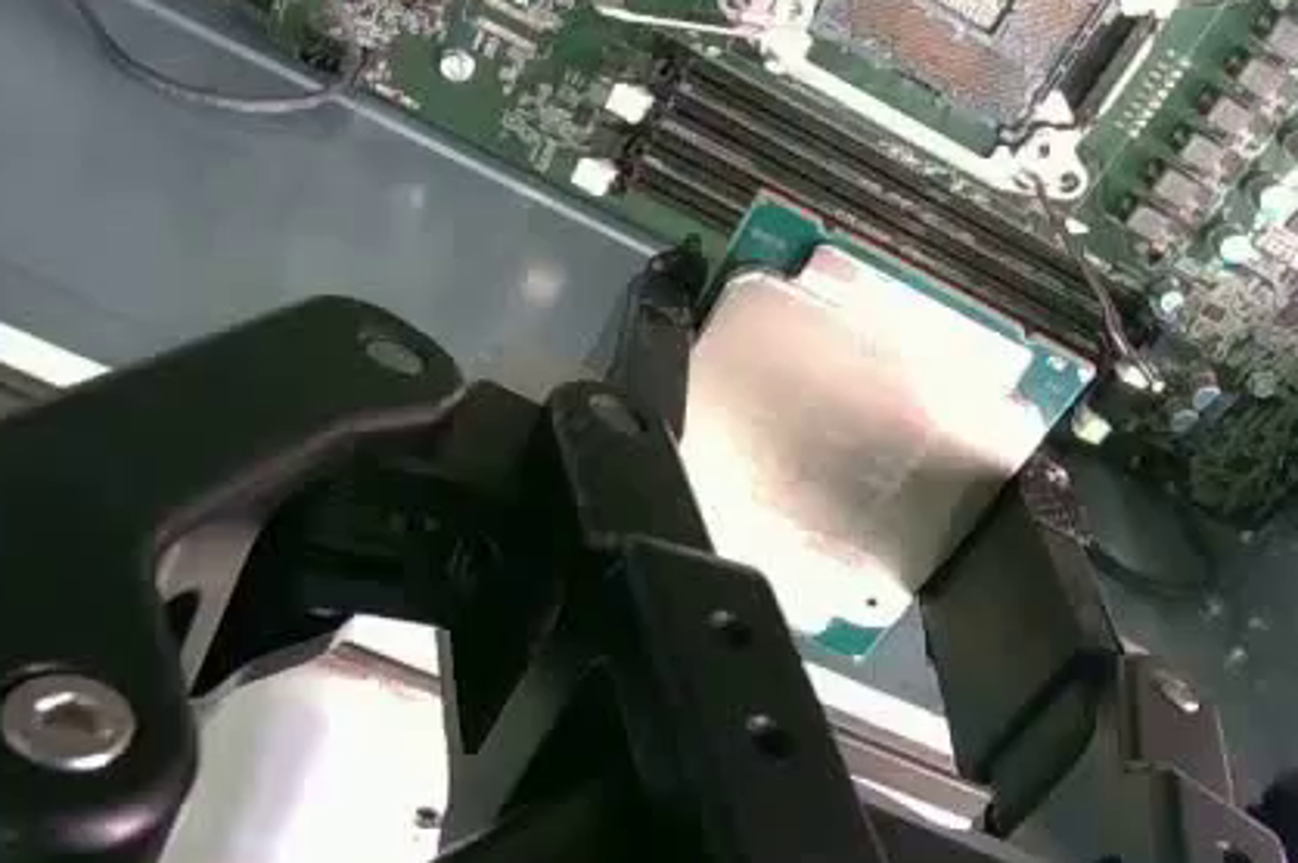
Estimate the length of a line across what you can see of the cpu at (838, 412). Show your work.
Actual span ~ 4.1 cm
Edge pixels: (715, 309), (972, 524)
Apparent span = sqrt((972 - 715)**2 + (524 - 309)**2) = 335 px
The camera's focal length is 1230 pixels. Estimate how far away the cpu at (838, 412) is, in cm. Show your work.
Depth = focal length * actual span / apparent span = 1230 * 4.1 / 335 = 15.1 cm
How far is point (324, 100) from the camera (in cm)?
27.7
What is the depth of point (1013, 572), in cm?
14.4
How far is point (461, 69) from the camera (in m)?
0.296
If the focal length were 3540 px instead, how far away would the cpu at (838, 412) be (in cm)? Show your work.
Depth = focal length * actual span / apparent span = 3540 * 4.1 / 335 = 43.3 cm
